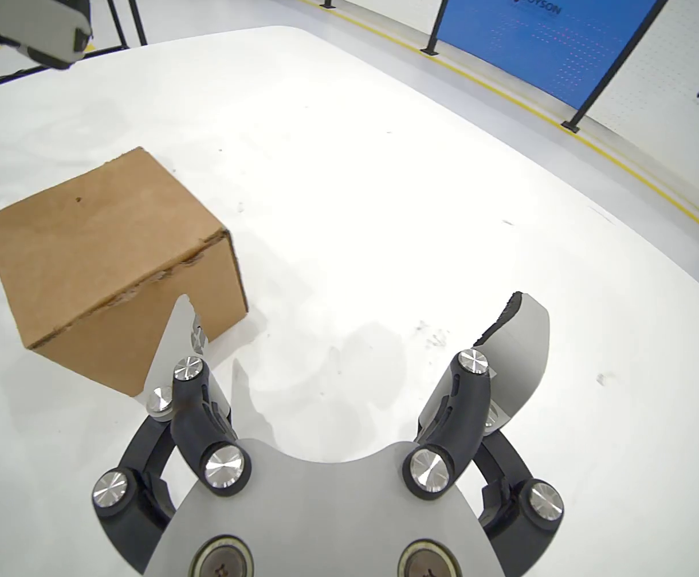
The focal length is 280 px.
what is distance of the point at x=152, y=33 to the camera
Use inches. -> ~69.9 in
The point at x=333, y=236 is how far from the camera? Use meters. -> ~0.241 m
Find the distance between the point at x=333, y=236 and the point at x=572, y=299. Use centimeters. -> ~22.8 cm
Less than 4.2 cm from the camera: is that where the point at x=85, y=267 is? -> no
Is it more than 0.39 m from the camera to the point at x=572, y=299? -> no
